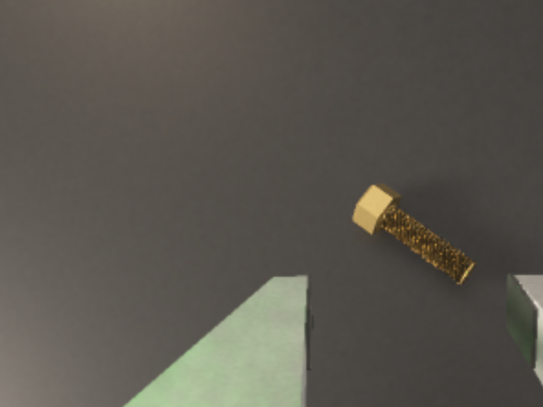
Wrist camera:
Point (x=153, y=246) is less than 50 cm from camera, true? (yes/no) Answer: Yes
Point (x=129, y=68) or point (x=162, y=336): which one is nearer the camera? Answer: point (x=162, y=336)
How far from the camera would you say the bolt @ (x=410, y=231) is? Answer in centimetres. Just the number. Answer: 20.7
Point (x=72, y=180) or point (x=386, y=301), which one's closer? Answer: point (x=386, y=301)
